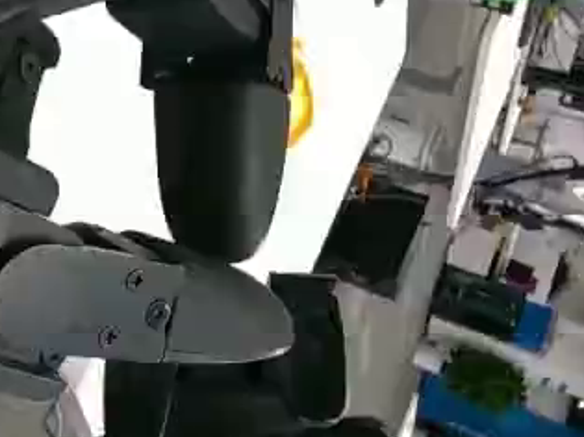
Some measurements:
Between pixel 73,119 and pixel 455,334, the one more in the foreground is pixel 73,119.
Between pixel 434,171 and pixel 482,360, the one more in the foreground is pixel 434,171.
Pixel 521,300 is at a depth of 4.61 m.
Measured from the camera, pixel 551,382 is 4.60 m away.
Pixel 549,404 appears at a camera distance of 4.62 m.
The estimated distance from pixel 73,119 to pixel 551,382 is 4.68 m.
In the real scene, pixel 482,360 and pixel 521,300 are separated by 0.43 m, point to point.
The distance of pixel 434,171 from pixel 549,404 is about 2.66 m.
